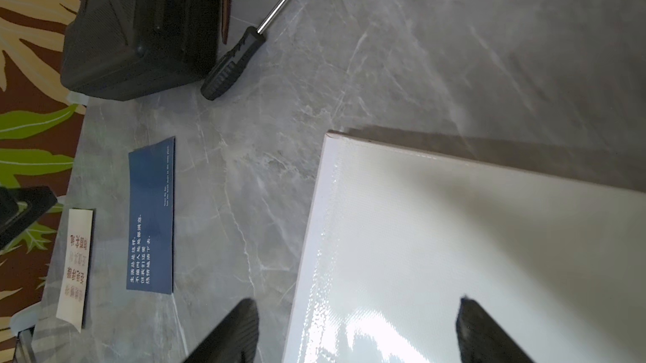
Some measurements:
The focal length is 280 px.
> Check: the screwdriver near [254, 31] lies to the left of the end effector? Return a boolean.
true
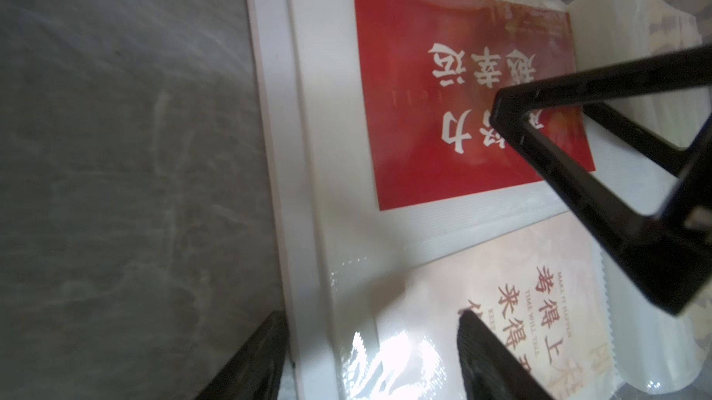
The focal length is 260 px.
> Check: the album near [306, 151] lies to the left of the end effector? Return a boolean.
true
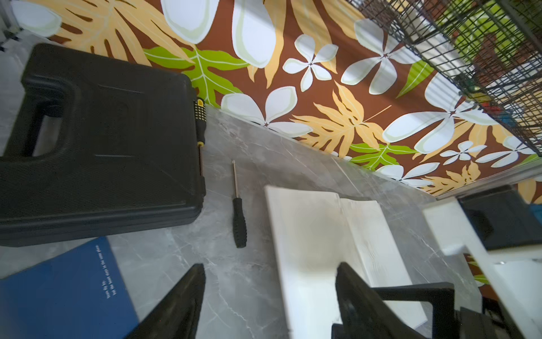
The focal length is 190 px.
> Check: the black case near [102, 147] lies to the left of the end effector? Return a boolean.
true
